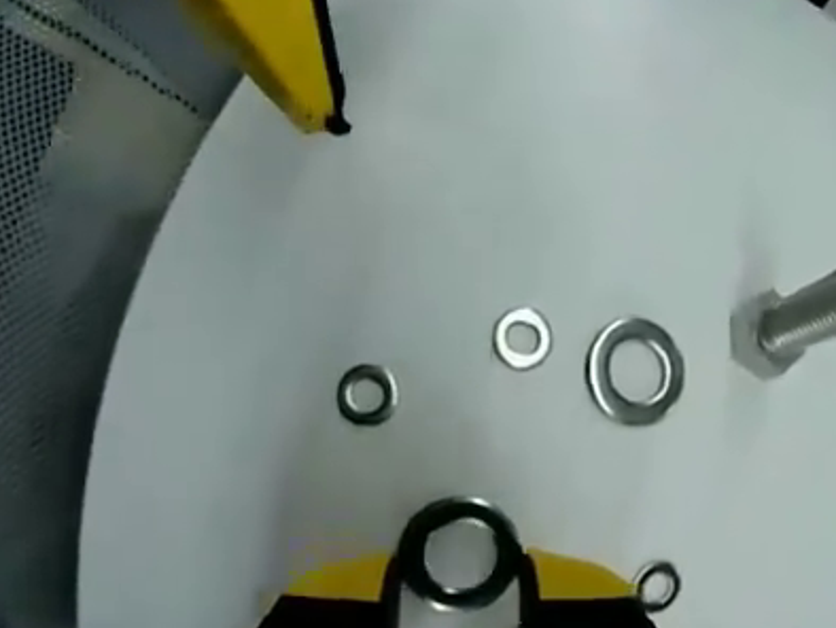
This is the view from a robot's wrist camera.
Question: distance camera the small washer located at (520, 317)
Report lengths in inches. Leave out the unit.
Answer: 5.7

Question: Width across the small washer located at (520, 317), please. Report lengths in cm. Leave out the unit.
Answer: 1.8

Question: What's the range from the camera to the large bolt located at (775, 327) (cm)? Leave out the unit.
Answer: 12.3

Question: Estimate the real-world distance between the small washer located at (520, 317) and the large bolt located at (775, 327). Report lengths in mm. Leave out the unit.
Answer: 91

